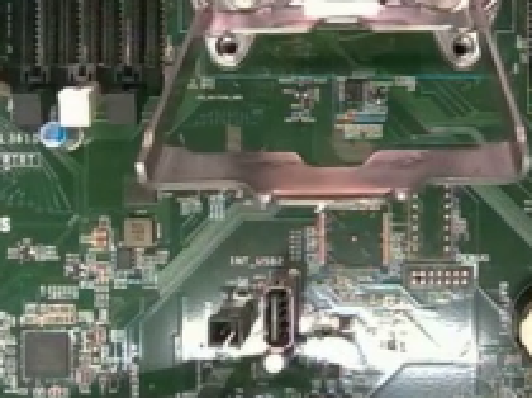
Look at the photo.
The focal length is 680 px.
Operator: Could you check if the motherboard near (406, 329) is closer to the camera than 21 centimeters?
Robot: yep
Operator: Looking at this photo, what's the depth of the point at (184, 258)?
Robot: 17.2 centimeters
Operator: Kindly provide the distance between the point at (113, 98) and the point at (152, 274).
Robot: 4.6 centimeters
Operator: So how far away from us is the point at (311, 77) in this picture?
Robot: 16.2 centimeters
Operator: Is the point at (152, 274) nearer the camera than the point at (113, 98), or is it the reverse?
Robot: the point at (113, 98)
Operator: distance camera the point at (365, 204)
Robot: 16.4 centimeters
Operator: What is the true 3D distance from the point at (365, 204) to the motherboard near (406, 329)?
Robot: 3.2 centimeters
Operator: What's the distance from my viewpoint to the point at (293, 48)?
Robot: 16.2 centimeters
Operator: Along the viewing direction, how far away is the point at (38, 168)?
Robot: 17.5 centimeters
